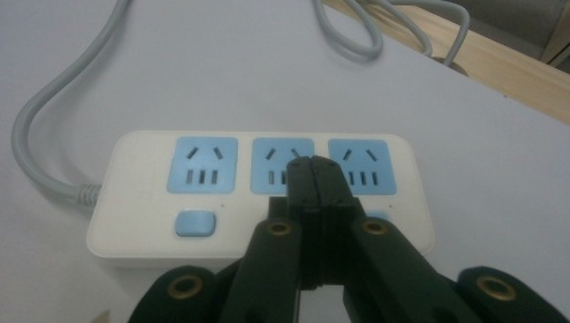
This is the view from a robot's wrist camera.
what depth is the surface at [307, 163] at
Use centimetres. ~12.0 centimetres
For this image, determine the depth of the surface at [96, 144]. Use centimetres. ~19.1 centimetres
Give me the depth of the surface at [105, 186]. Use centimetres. ~14.6 centimetres
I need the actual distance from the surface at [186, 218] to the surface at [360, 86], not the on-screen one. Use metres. ~0.164 metres
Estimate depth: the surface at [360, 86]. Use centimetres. ~22.8 centimetres
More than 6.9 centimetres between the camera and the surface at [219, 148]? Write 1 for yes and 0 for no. 1
